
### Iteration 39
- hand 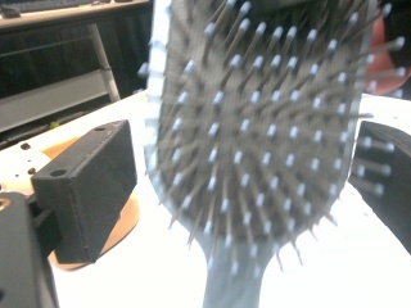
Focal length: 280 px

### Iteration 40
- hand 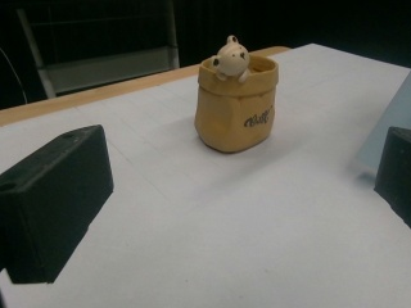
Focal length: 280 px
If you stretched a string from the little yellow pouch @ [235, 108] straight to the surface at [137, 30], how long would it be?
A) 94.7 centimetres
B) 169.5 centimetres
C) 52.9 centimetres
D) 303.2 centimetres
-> B
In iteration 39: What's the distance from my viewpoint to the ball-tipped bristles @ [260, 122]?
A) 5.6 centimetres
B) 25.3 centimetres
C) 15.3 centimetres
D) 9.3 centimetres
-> D
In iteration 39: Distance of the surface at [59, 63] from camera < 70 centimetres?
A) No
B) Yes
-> A
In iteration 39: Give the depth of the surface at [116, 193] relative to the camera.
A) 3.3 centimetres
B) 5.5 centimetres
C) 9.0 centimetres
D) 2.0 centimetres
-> C
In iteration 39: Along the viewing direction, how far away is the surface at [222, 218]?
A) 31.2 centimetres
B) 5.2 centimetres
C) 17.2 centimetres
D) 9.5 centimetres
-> D
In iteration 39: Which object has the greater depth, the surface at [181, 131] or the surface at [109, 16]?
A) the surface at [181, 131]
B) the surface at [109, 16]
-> B
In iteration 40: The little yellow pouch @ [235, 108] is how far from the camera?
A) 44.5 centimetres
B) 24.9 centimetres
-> B
